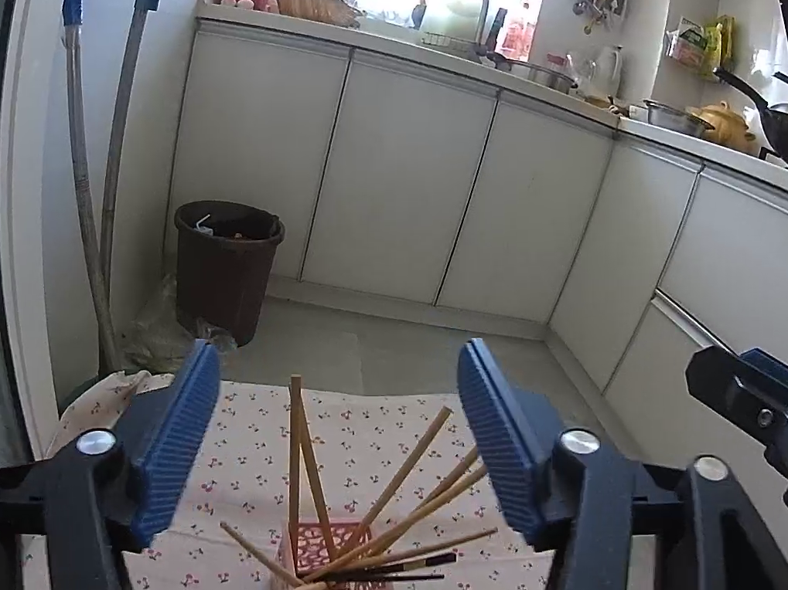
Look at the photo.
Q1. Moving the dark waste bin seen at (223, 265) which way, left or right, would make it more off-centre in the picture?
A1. left

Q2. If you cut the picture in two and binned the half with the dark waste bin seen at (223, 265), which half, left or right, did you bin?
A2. left

